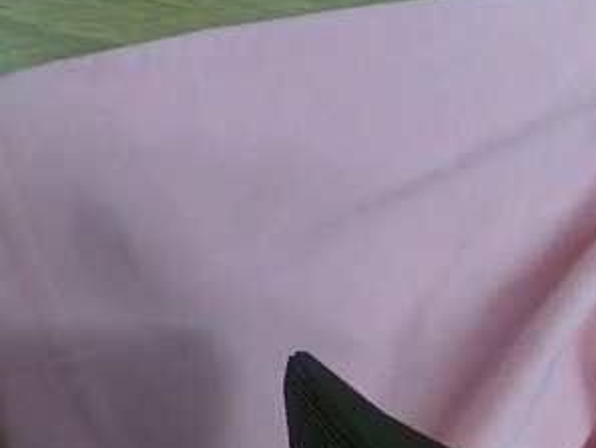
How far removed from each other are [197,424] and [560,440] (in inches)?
3.90

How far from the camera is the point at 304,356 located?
0.15m

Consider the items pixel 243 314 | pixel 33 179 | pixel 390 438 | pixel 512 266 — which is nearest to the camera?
pixel 390 438

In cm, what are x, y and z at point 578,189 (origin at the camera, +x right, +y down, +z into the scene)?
(7.3, -0.8, 22.2)

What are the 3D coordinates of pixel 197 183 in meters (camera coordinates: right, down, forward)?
(-0.024, -0.009, 0.183)

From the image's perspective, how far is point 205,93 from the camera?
0.597ft

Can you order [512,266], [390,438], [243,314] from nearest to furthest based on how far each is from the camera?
[390,438] < [243,314] < [512,266]

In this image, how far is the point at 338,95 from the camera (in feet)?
0.64

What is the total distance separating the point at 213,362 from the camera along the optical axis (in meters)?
0.19

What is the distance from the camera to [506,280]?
216mm

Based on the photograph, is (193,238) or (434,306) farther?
(434,306)

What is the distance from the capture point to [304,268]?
0.638 ft

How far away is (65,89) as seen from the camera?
0.17 meters

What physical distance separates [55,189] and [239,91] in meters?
0.05

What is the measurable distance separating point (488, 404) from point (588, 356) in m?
0.03

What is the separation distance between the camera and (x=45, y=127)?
16.9cm

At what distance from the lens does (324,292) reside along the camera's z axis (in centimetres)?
19.7

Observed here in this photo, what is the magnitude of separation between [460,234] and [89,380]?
0.10 metres

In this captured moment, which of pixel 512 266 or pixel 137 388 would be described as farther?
pixel 512 266

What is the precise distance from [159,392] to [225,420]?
0.02m

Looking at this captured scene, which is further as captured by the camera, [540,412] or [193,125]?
[540,412]

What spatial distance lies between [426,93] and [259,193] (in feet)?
0.16

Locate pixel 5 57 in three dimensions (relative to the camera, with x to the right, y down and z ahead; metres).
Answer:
(-0.063, -0.036, 0.164)
